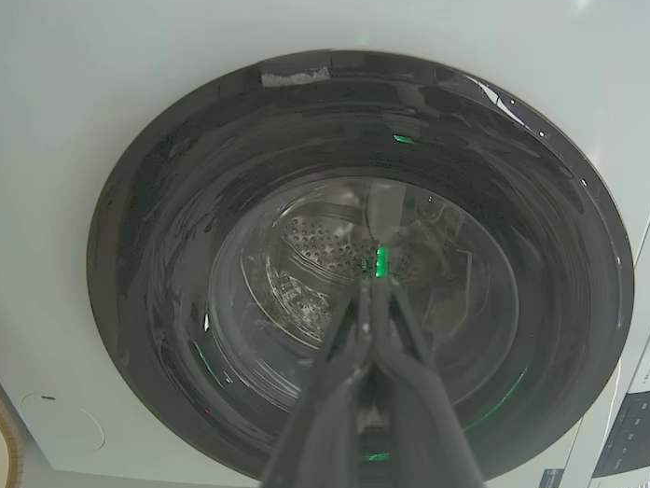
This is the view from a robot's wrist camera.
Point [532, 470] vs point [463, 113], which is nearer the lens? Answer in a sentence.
In this photo, of point [532, 470] and point [463, 113], the one closer to the camera is point [463, 113].
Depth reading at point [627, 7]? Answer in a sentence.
Point [627, 7] appears at a camera distance of 12 in.
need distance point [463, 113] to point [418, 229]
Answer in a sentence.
The estimated distance from point [418, 229] to point [463, 113] is 5 in.
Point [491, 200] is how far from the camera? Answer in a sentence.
The estimated depth of point [491, 200] from the camera is 14 in.
